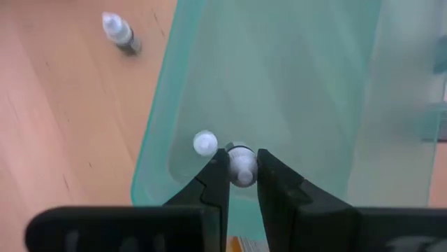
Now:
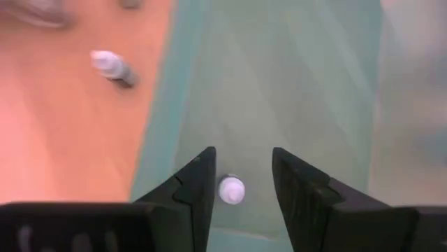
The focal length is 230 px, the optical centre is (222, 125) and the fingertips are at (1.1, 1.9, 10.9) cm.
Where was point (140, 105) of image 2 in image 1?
[144, 72]
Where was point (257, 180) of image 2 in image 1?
[257, 146]
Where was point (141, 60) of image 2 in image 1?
[145, 27]
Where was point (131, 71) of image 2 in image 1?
[135, 37]
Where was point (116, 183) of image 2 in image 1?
[122, 145]
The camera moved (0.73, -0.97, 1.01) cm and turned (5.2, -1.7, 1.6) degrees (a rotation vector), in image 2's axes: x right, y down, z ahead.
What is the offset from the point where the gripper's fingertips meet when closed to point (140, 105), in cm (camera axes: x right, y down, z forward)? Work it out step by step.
Match in image 1: (144, 72)
Lens distortion: small
With the camera's turn undone = (144, 72) rotated by (-5.2, 1.7, -1.6) degrees = (152, 96)
Parallax in x = 152 - 140 = 12 px
Pixels from centre = 152 - 222 = -70 px
Depth = (focal length * move right - pixels from centre * move ahead) / parallax = (230 * 0.73 - (-70) * 1.01) / 12 = (167.9 - (-70.7)) / 12 = 238.6 / 12 = 19.9 cm
Right of the camera = (x - centre x) * depth / focal length = (140 - 222) * 19.9 / 230 = -7.1 cm
Down from the camera = (y - centre y) * depth / focal length = (105 - 125) * 19.9 / 230 = -1.7 cm
Offset = (right, down, depth) - fingertips = (-7.1, -1.7, 19.9) - (1.1, 1.9, 10.9) = (-8.2, -3.6, 9.0) cm
Between the fingers? no
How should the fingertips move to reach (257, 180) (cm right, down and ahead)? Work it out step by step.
Match in image 1: (257, 146)
Lens distortion: small
With the camera's turn undone = (257, 146) rotated by (-5.2, 1.7, -1.6) degrees = (265, 166)
Parallax in y = 166 - 180 = -14 px
Pixels from centre = 166 - 125 = 41 px
Depth = (focal length * move down - pixels from centre * move ahead) / parallax = (230 * (-0.97) - 41 * 1.01) / (-14) = (-223.1 - 41.41) / (-14) = -264.51 / (-14) = 18.9 cm
Right of the camera = (x - centre x) * depth / focal length = (257 - 222) * 18.9 / 230 = 2.9 cm
Down from the camera = (y - centre y) * depth / focal length = (180 - 125) * 18.9 / 230 = 4.5 cm
Offset = (right, down, depth) - fingertips = (2.9, 4.5, 18.9) - (1.1, 1.9, 10.9) = (1.8, 2.6, 8.0) cm
Between the fingers? no
